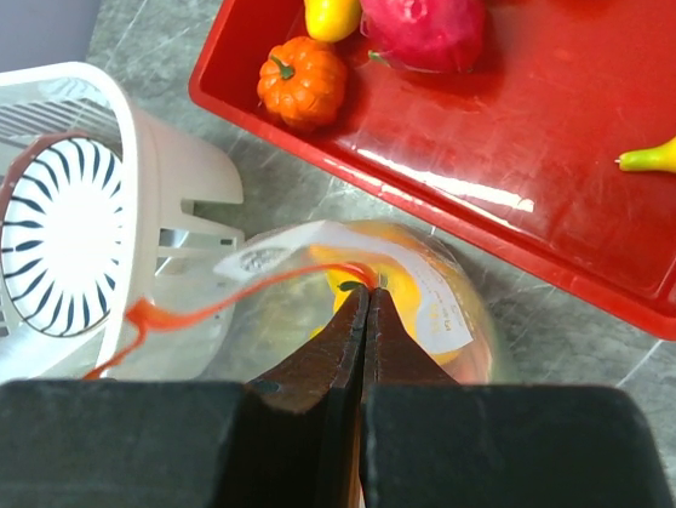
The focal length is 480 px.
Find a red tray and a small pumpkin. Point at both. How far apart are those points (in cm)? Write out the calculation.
Red tray: pixel (594, 70), depth ≈ 36.6 cm
Small pumpkin: pixel (301, 89), depth ≈ 40.6 cm
Gap in the image plane ≈ 23.4 cm
Depth gap = 40.6 − 36.6 = 4.0 cm
Straight-line distance = √(gap in the image plane² + depth gap²) = √(23.4² + 4.0²) = 23.7 cm
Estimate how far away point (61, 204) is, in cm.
49.7
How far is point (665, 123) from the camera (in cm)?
34.6
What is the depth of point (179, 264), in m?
0.385
